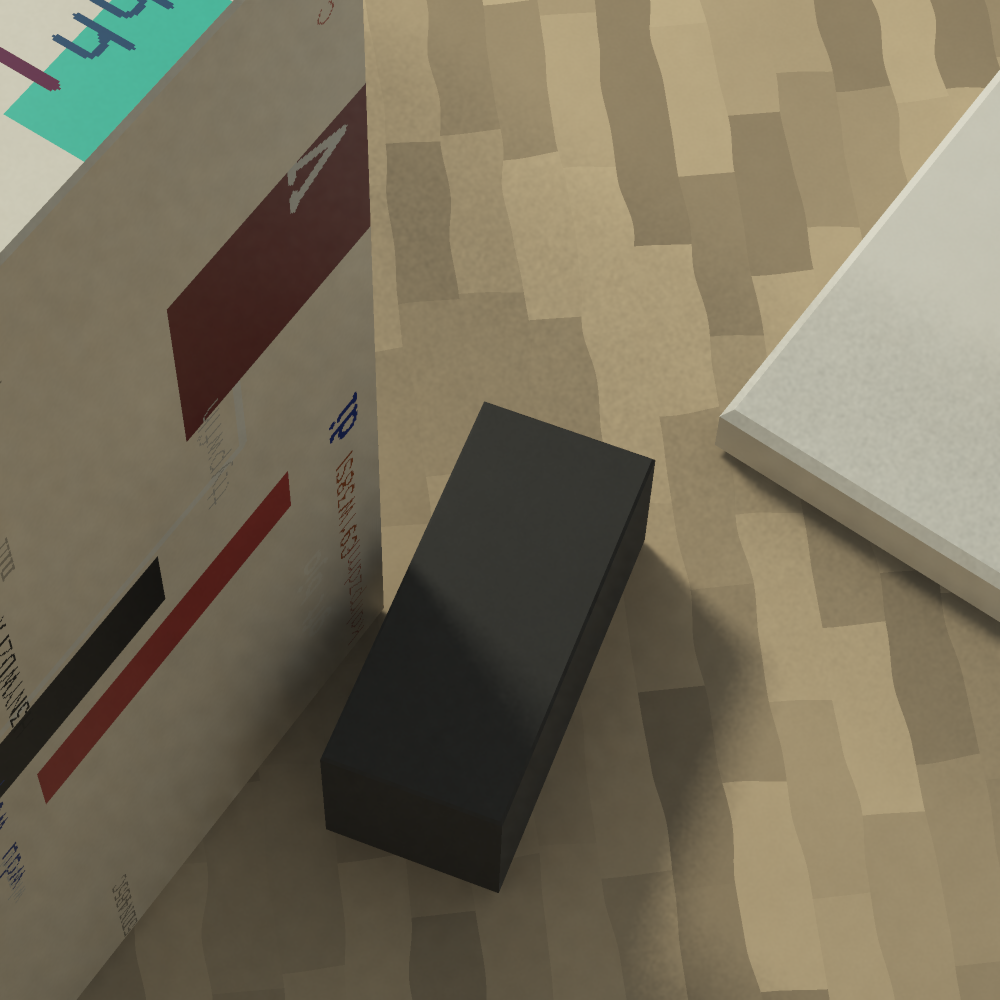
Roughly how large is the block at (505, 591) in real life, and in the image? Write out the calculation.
Physical size ≈ 8.5 cm
Endpoints: (397, 855), (572, 432)
Size in pixels = √((572 − 397)² + (855 − 432)²) = 458 px
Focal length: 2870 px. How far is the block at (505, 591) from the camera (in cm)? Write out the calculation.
Depth = focal length × physical size / size in pixels = 2870 × 8.5 / 458 = 53.3 cm
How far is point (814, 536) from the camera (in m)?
0.563
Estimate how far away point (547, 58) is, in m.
0.619
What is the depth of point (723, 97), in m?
0.615
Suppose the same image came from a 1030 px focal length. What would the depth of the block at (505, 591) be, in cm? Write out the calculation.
Depth = focal length × physical size / size in pixels = 1030 × 8.5 / 458 = 19.1 cm
